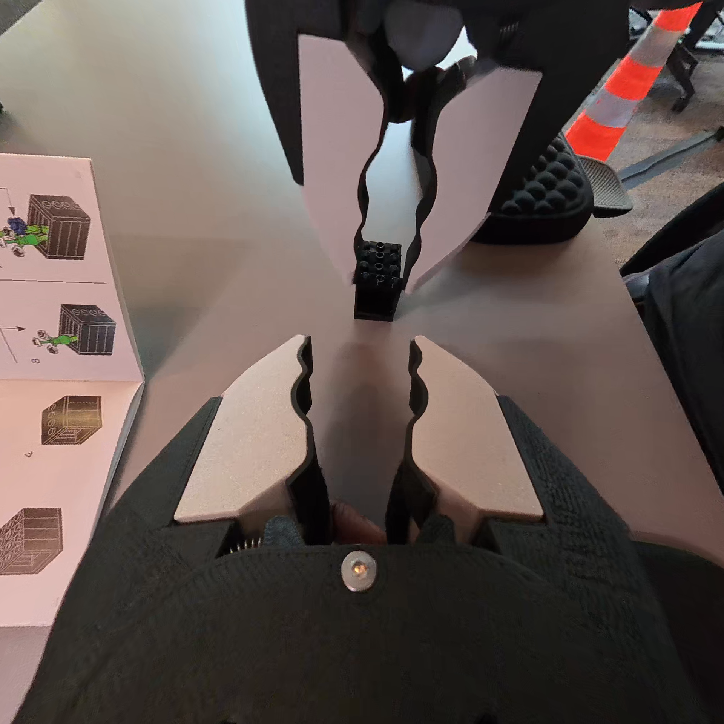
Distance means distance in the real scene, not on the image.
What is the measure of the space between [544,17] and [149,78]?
0.389 meters

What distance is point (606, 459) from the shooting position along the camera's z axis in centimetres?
15.7

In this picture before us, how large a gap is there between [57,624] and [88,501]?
0.119 metres

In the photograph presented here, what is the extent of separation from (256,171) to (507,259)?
20.7 centimetres

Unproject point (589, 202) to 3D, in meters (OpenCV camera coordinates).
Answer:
(0.165, -0.115, 0.220)

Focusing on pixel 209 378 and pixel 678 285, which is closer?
pixel 209 378

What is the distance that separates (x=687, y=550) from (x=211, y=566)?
0.204 metres

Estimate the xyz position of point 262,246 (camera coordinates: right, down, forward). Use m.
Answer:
(-0.069, -0.080, 0.210)

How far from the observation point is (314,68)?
0.088 m

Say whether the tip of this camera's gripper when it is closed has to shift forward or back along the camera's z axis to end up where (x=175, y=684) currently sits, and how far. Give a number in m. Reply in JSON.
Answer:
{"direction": "back", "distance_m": 0.105}

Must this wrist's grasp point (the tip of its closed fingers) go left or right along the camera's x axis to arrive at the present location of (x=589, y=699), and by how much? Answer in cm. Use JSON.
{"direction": "right", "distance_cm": 2.9}

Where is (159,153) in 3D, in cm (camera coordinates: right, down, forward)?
(-16.6, -17.1, 24.9)

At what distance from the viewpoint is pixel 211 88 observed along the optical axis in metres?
0.296

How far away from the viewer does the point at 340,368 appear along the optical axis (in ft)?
0.568

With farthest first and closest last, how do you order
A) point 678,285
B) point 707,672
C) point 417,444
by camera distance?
point 678,285 > point 707,672 > point 417,444

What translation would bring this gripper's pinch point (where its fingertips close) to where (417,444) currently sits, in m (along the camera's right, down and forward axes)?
(0.015, 0.030, -0.068)

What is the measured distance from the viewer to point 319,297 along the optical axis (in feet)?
0.636

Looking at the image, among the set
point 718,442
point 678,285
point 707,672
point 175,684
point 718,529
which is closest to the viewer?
point 175,684

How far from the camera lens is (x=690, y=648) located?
11.0 centimetres

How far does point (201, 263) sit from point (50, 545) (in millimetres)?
163

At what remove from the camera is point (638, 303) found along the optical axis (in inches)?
8.75

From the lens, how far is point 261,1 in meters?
0.078

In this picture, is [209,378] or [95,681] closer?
[95,681]

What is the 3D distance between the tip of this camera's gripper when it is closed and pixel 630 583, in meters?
0.113

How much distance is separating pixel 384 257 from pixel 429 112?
0.070 m

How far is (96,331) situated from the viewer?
0.487 feet

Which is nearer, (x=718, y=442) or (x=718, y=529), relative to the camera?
(x=718, y=529)
